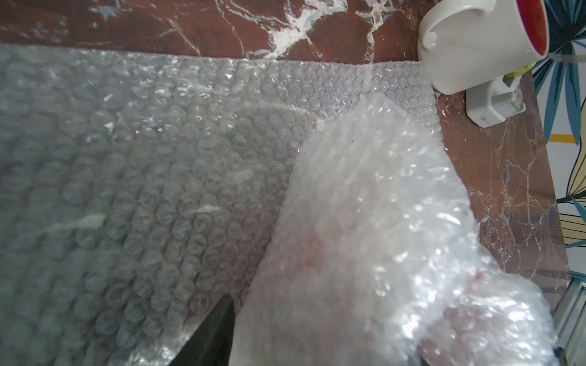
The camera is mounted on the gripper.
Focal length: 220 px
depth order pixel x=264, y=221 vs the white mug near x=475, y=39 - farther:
The white mug near x=475, y=39
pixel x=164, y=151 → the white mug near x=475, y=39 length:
27 cm
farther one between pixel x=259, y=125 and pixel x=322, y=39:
Pixel x=322, y=39
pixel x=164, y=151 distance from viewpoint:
12 cm
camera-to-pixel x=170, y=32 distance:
12 cm
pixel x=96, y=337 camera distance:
10 cm
